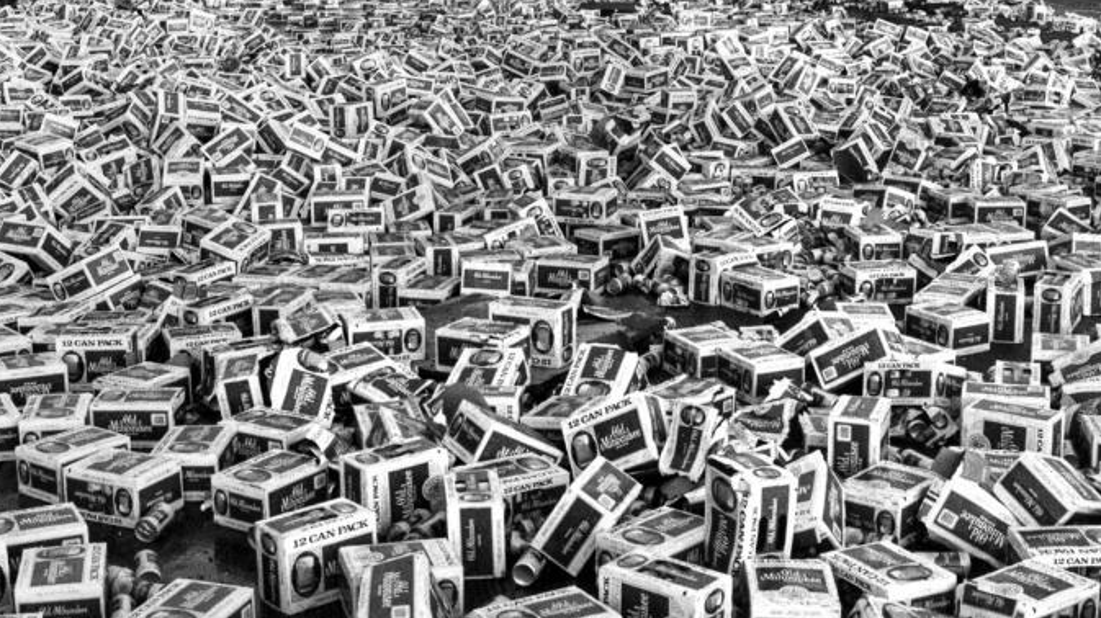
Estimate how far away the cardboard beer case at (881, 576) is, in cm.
406.6
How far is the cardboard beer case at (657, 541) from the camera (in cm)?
426.6
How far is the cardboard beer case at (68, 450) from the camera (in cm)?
480.9
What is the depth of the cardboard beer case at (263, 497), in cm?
460.2
